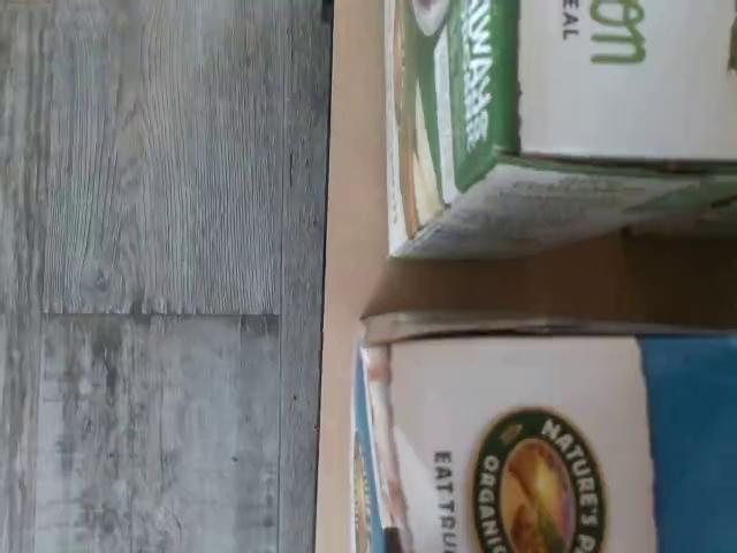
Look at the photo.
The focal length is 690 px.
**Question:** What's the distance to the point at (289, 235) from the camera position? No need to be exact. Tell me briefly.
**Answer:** Looks like 40 centimeters.

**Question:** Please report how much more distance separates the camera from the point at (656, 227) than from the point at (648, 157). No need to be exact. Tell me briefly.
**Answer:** Roughly 17 centimeters farther from the camera.

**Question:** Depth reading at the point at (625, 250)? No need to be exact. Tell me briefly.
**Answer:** Estimated at 32 centimeters.

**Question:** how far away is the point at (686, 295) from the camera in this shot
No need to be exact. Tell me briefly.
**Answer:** Maybe 32 centimeters.

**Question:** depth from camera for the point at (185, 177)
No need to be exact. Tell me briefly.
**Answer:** Looks like 40 centimeters.

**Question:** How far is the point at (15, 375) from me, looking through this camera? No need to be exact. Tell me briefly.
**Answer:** Maybe 39 centimeters.

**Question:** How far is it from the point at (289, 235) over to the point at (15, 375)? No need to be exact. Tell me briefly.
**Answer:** 17 centimeters

